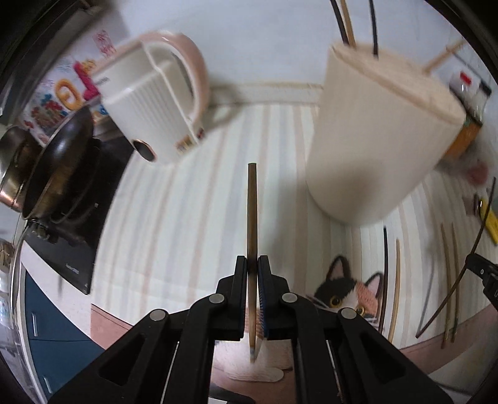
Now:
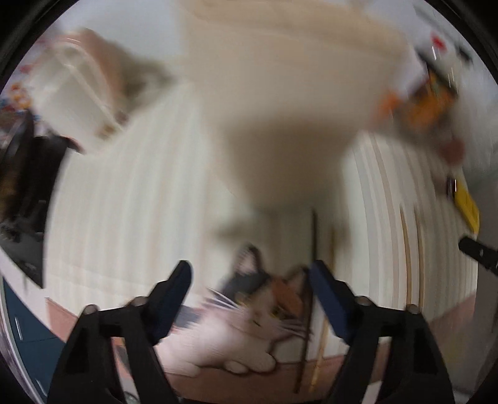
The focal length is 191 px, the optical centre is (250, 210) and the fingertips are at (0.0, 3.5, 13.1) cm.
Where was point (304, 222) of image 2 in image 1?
[378, 236]
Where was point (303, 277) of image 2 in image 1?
[378, 281]
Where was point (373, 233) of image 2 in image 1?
[424, 245]
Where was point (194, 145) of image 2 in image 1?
[280, 167]
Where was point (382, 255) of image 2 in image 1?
[430, 263]
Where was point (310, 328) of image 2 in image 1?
[383, 325]
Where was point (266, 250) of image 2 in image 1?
[350, 259]
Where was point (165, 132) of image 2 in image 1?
[249, 153]
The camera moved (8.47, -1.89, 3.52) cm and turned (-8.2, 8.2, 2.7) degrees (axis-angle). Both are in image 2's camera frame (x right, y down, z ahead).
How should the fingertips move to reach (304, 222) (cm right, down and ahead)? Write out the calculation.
Same point in image 1: (378, 236)
Lens distortion: too large to triangulate
Estimated depth ≈ 22.1 cm
Right of the camera = (x - centre x) × depth / focal length = (304 - 250) × 22.1 / 191 = 6.2 cm
Down from the camera = (y - centre y) × depth / focal length = (222 - 210) × 22.1 / 191 = 1.4 cm
Offset = (right, down, depth) - fingertips = (6.2, 1.4, 22.1) - (0.0, 3.5, 13.1) = (6.2, -2.1, 9.0) cm
Between the fingers? no
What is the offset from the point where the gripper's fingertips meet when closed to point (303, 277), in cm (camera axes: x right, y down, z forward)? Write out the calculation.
Same point in image 1: (378, 281)
Lens distortion: too large to triangulate
Estimated depth ≈ 20.3 cm
Right of the camera ≈ 6.0 cm
Down from the camera ≈ 7.6 cm
Offset = (right, down, depth) - fingertips = (6.0, 7.6, 20.3) - (0.0, 3.5, 13.1) = (6.0, 4.1, 7.2) cm
Between the fingers? no
